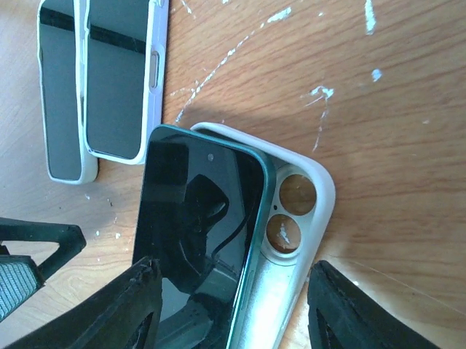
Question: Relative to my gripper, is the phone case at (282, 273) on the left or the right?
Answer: right

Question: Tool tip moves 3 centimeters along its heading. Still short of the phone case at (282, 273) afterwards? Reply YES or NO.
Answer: NO

